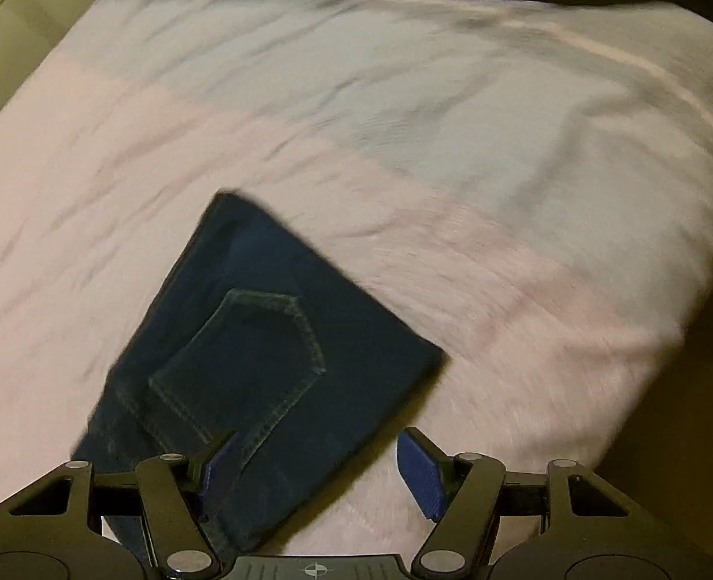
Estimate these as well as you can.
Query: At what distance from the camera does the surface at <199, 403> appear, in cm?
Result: 32.3 centimetres
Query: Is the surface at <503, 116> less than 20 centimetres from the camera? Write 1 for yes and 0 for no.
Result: 0
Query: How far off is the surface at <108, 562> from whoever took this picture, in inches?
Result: 1.8 inches
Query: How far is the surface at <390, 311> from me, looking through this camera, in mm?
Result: 332 millimetres
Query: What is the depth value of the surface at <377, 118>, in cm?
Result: 41.4 centimetres
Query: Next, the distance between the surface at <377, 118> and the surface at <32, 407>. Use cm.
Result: 54.8 centimetres
